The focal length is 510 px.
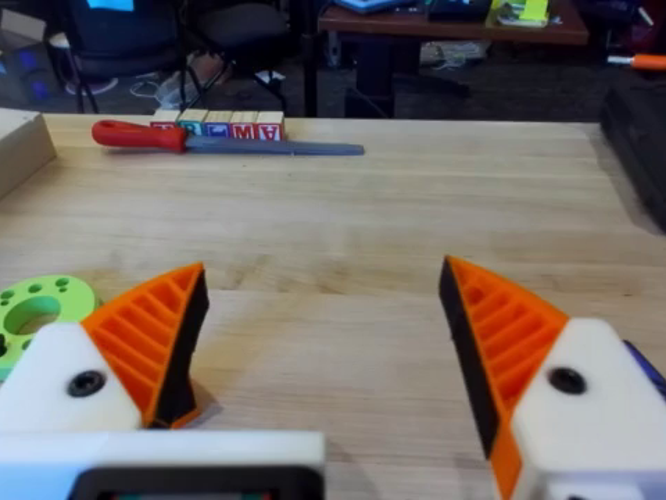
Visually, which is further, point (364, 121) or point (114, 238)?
point (364, 121)

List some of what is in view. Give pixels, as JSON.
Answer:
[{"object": "green round disc", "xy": [31, 322]}]

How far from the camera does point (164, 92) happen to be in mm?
2668

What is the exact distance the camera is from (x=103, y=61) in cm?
205.1

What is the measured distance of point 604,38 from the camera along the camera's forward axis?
3.363 metres

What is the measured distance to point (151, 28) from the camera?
2037mm

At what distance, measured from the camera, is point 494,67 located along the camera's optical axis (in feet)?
10.324

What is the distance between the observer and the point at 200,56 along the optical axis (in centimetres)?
267.0

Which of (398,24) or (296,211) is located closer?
(296,211)

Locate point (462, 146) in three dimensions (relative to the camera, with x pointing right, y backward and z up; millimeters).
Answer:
(150, -594, 120)

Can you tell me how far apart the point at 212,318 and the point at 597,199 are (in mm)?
389

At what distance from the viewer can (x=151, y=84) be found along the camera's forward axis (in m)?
2.892

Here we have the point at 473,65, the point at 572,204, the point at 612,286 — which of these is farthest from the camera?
the point at 473,65

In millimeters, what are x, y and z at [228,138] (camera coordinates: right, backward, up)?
(-121, -579, 129)

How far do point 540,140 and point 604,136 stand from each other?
0.077 metres

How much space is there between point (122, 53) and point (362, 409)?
2.149 m

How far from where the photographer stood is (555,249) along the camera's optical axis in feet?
1.482

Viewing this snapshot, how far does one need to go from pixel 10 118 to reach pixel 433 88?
2621 mm
